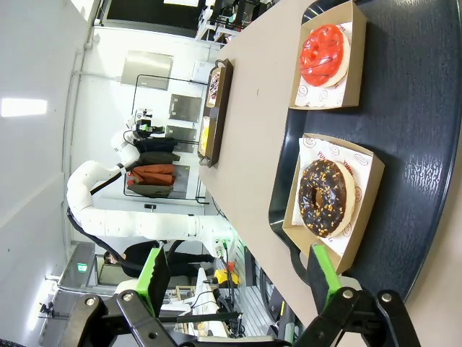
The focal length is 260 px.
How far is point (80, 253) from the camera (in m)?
3.885
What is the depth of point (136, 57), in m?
3.579
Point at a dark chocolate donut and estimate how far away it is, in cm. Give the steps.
Pixel: (326, 197)
Edge pixels: (320, 236), (324, 159)
Size in the image = √((324 - 320)² + (236 - 159)²) = 77 px
Actual size ≈ 9.2 cm
Distance from the camera = focal length · actual size / size in the image = 260 · 9.2 / 77 = 31.1 cm
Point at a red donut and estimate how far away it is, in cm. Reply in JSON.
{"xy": [324, 53], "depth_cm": 30.3}
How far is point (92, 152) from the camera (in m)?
3.763
